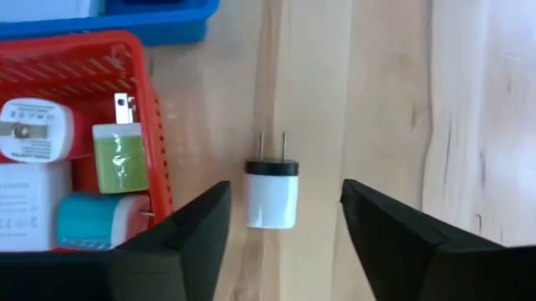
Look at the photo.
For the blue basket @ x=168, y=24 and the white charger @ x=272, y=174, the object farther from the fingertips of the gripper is the blue basket.
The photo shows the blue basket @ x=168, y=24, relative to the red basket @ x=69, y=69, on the right.
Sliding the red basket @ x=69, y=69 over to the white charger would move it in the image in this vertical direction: down.
